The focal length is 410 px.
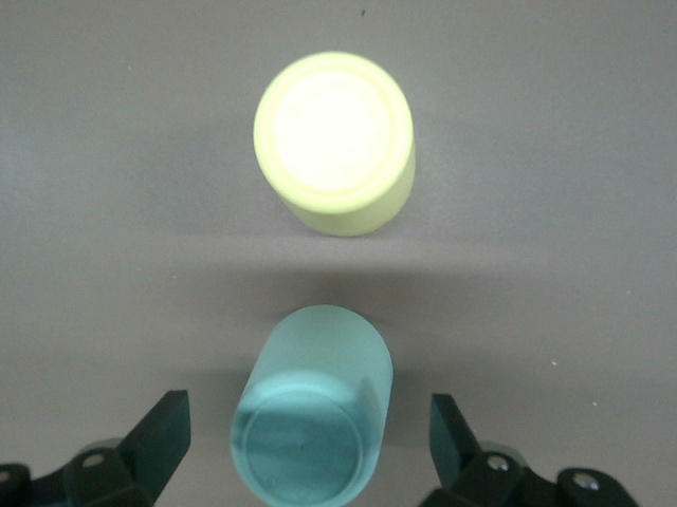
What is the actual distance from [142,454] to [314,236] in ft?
0.448

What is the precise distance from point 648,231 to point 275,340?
0.662 feet

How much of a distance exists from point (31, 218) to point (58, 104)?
0.222ft

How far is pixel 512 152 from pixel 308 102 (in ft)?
0.418

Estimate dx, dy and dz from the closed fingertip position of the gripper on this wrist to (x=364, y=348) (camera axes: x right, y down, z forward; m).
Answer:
(0.022, -0.016, 0.027)

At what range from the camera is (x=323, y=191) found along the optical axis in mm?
142

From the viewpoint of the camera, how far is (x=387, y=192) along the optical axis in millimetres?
148

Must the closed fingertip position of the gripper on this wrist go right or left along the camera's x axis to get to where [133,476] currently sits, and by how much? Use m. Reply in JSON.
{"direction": "left", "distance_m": 0.046}

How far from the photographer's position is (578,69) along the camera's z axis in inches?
8.33

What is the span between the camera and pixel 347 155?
0.461ft

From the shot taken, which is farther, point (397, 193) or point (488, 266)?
point (488, 266)

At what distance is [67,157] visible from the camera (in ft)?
0.761

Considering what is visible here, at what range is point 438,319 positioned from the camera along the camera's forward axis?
0.224 metres

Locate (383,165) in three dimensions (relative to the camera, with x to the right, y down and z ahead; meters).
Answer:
(0.014, -0.031, 0.140)

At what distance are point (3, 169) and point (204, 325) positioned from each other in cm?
14.8

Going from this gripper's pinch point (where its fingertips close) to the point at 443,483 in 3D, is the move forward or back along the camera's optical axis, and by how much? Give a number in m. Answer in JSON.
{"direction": "back", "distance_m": 0.037}

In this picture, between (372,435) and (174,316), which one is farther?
(174,316)

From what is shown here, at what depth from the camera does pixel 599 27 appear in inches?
8.25

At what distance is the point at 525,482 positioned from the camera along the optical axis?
0.101 metres

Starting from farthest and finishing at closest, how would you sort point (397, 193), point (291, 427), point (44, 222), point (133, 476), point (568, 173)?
point (44, 222), point (568, 173), point (397, 193), point (291, 427), point (133, 476)

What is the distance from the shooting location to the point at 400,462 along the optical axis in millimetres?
230

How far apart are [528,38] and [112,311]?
10.79 inches

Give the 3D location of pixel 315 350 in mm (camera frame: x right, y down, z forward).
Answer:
(-11, 39, 170)

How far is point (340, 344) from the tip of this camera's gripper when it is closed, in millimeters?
28

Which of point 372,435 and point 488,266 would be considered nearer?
point 372,435

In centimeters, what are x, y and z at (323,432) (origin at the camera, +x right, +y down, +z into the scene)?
(-0.6, 6.3, 14.5)

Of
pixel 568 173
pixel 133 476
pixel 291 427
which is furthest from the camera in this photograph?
pixel 568 173
